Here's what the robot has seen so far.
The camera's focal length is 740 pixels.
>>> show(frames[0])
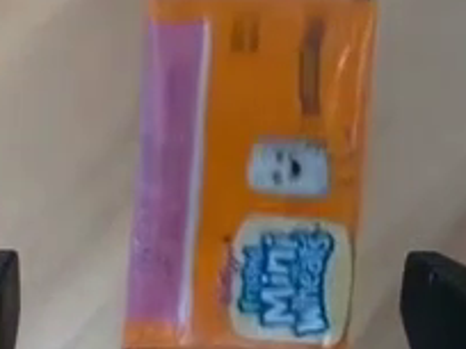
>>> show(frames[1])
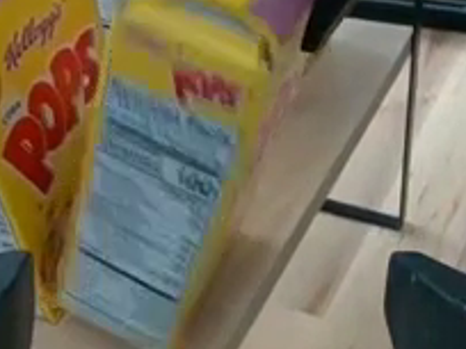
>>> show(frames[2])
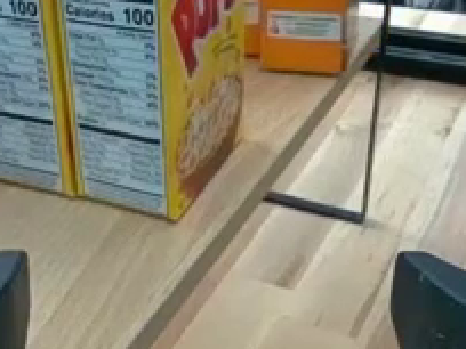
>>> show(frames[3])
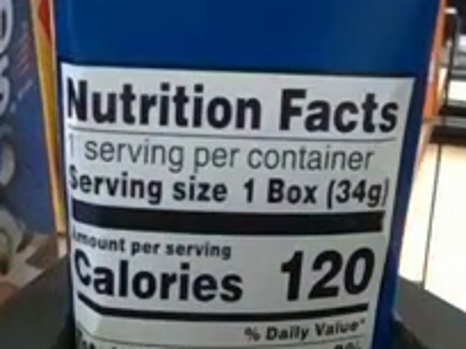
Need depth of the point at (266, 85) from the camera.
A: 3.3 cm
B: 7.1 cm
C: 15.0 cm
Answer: B
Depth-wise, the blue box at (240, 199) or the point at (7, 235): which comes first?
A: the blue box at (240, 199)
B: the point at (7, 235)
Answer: A
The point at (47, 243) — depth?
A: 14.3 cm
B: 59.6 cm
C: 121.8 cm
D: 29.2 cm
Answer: A
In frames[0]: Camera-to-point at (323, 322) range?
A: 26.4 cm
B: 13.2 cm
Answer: B
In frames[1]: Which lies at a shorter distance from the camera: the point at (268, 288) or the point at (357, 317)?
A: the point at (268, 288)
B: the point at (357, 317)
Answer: A
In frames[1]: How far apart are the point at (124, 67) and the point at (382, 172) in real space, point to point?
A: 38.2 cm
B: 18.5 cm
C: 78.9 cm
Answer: A
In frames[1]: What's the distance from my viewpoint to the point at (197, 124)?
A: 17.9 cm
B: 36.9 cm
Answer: A
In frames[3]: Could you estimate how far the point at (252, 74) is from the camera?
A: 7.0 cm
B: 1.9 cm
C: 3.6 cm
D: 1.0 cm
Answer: A
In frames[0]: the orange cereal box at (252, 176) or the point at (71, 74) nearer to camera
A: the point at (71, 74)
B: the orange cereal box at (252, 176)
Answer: B
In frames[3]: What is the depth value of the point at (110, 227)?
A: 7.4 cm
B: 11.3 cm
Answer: A
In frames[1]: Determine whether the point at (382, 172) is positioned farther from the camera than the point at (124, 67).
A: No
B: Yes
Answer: B
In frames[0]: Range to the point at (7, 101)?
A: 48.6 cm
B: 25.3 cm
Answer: B
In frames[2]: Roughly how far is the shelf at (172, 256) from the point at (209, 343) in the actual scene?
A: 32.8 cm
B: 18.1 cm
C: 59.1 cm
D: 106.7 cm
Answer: B
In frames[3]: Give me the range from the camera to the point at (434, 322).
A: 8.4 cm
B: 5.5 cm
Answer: A
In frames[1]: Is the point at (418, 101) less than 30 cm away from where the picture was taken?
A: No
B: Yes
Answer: A
